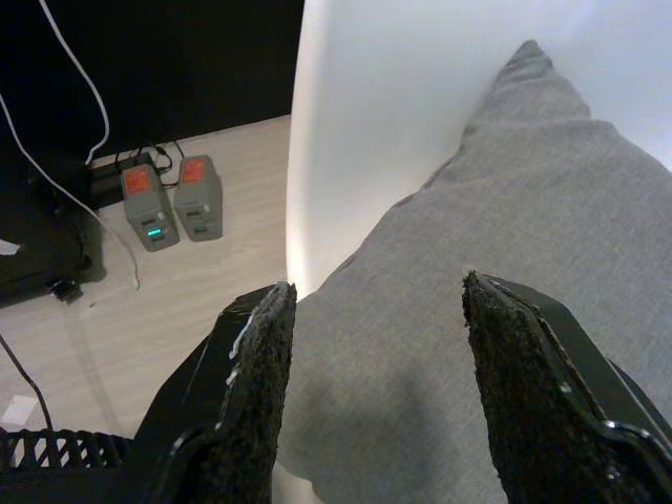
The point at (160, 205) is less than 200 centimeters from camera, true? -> Yes
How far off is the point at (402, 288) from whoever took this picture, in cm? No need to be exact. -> 26 centimeters, roughly.
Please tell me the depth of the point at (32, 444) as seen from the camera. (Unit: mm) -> That's 234 millimeters.
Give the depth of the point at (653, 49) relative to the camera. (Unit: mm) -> Its depth is about 353 millimeters.
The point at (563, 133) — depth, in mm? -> The camera is 314 millimeters from the point at (563, 133).
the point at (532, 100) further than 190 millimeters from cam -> Yes
